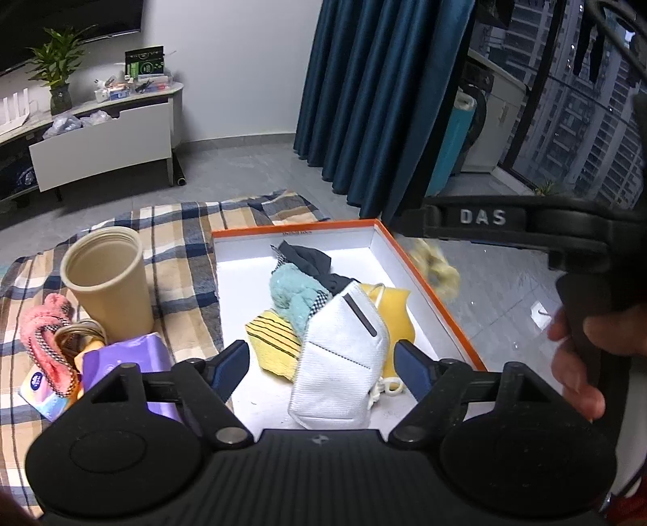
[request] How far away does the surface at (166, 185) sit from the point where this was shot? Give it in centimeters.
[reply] 120.1
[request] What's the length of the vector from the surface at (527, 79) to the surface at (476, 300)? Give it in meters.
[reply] 2.139
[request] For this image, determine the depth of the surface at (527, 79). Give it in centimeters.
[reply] 166.2
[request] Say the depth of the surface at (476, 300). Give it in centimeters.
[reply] 103.6
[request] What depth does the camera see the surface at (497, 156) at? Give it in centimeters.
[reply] 214.3
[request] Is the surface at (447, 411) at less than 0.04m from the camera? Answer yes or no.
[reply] No
